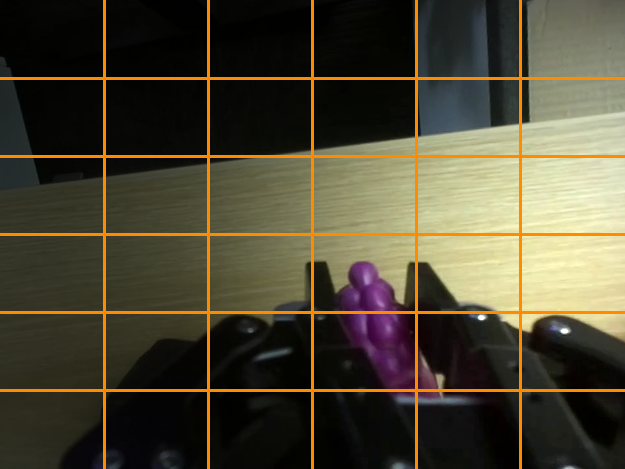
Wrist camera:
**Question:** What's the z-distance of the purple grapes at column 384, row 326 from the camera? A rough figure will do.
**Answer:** 153 millimeters

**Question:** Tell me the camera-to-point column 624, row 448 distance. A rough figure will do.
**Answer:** 107 millimeters

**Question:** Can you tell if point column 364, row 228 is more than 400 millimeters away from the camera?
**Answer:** No

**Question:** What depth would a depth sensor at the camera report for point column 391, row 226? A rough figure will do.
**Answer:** 265 millimeters

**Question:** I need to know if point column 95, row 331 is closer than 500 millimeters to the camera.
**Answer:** Yes

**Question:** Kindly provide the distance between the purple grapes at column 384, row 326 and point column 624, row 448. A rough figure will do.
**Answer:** 66 millimeters

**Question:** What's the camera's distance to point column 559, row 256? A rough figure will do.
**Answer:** 262 millimeters

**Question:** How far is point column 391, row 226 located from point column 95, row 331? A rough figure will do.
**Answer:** 193 millimeters

